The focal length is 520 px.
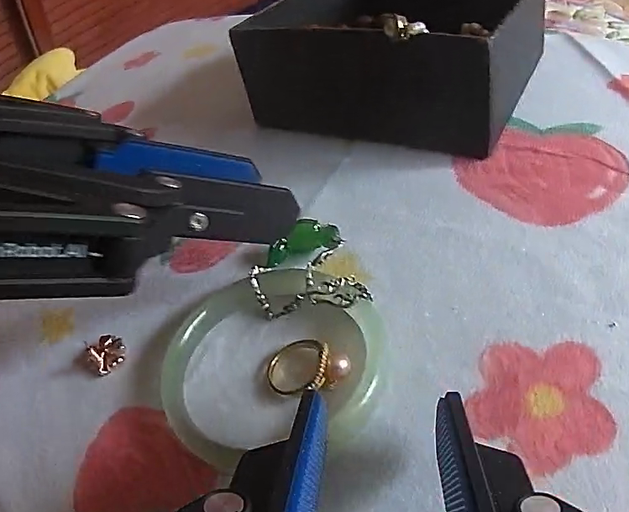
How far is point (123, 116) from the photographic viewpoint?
0.327 metres

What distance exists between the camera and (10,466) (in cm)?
14.9

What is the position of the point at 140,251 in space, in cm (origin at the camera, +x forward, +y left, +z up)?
(10.9, 3.8, 0.1)

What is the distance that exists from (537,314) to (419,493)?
0.223 ft

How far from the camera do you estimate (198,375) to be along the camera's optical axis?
16.2cm

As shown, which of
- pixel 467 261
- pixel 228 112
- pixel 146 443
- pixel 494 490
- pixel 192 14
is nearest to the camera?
pixel 494 490

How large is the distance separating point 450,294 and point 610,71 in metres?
0.201

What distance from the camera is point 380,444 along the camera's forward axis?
132 millimetres

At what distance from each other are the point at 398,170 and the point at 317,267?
0.207 ft

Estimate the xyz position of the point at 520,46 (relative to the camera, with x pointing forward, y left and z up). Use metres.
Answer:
(0.216, -0.094, 0.100)

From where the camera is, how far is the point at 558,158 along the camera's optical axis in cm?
20.4

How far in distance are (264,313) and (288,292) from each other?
1.1cm

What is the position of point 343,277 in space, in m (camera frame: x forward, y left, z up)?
(0.177, -0.010, -0.007)

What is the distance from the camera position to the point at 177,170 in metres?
0.173

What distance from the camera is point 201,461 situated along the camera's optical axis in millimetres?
139

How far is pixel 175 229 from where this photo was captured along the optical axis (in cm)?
13.1

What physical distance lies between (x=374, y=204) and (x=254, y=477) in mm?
135

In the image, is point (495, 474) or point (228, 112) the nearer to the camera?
point (495, 474)

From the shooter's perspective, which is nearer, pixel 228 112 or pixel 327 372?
pixel 327 372

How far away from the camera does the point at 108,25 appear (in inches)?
37.23

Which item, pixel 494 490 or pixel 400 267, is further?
pixel 400 267

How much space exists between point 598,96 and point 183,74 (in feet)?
0.916

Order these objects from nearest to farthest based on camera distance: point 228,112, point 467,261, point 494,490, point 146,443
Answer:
point 494,490, point 146,443, point 467,261, point 228,112
